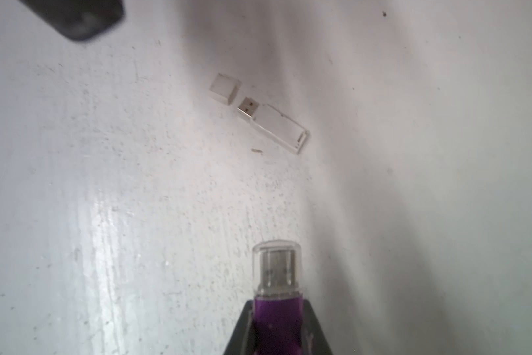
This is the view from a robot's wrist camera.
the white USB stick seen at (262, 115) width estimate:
20mm
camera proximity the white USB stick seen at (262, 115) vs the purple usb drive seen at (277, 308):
The purple usb drive
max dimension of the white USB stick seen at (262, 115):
54mm
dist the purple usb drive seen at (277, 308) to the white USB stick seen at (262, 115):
122mm
